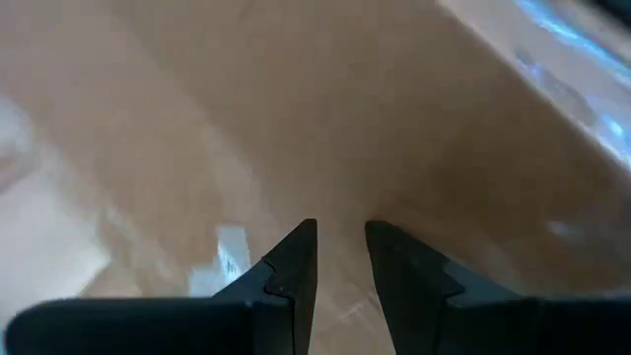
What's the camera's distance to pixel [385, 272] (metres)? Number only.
0.088
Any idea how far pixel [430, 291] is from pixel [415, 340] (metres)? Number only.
0.016
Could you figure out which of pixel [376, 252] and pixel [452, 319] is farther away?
pixel [376, 252]
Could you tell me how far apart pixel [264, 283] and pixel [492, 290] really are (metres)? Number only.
0.044
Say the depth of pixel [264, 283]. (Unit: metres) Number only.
0.063
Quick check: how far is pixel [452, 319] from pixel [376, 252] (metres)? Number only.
0.042
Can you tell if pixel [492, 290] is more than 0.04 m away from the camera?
yes
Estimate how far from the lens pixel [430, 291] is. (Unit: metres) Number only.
0.063
